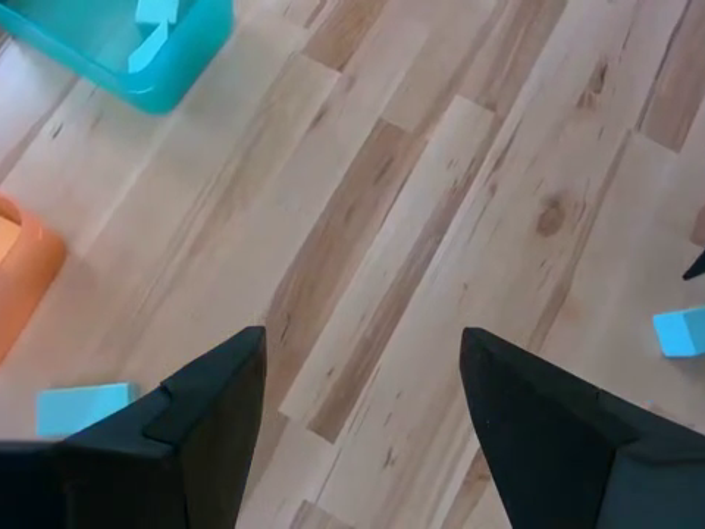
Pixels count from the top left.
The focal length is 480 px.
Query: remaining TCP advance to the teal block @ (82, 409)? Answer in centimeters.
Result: Roughly 16.4cm.
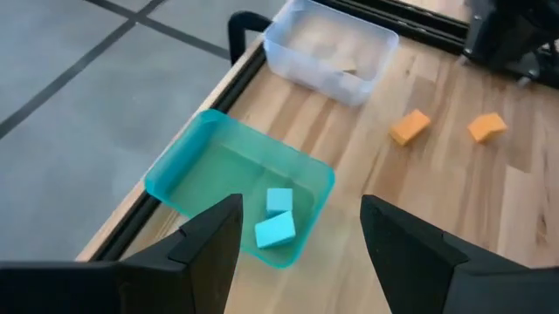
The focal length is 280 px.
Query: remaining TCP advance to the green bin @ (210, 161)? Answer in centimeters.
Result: Roughly 26.5cm.
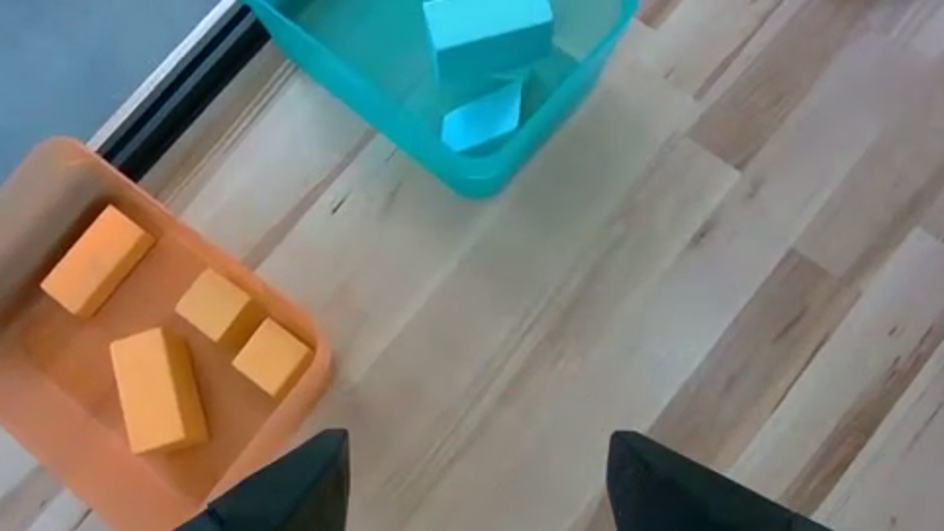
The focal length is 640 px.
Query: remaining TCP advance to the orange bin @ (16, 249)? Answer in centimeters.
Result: Roughly 23.9cm.
